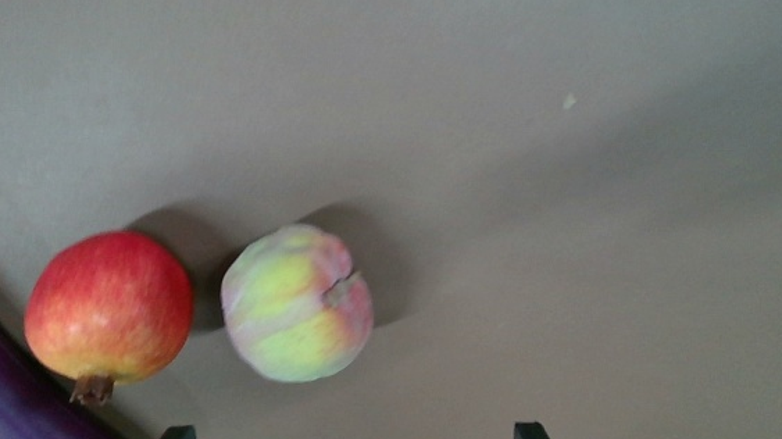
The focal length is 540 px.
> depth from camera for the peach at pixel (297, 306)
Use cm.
24.3 cm
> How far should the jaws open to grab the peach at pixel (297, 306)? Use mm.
72 mm
